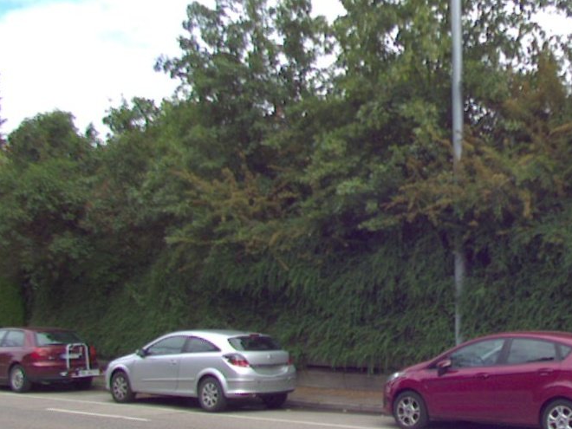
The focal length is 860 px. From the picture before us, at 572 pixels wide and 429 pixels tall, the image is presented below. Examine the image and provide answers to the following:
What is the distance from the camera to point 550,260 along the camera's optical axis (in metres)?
14.4

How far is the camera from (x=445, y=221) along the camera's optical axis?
15.6 m

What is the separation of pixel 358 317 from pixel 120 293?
27.2 ft

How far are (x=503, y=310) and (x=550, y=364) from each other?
4.28 m

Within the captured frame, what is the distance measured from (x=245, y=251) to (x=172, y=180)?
4.19 meters

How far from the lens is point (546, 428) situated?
35.5 ft

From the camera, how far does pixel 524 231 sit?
14.6 metres

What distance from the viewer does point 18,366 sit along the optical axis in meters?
19.8

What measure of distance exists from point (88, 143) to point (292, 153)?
7.84 metres

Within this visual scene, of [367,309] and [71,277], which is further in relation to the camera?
[71,277]

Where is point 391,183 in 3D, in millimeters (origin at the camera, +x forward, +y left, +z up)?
(15991, -1952, 561)

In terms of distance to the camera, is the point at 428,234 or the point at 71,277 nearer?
the point at 428,234

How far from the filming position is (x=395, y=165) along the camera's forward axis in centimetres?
1591

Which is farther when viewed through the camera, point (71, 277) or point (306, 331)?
point (71, 277)

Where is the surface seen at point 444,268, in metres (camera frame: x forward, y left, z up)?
(16.02, -2.97, -0.95)

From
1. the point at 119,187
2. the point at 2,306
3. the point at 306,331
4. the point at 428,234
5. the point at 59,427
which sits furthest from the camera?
the point at 2,306

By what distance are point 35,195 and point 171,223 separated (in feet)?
10.5

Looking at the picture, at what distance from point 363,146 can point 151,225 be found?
272 inches

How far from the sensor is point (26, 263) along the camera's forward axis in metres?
26.6

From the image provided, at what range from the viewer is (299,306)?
60.6 feet

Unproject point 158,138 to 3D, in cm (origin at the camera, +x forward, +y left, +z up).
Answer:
(2395, 326, 191)

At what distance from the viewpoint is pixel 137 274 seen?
76.0 feet

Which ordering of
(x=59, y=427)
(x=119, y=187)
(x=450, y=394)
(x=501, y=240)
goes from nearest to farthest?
(x=450, y=394), (x=59, y=427), (x=501, y=240), (x=119, y=187)
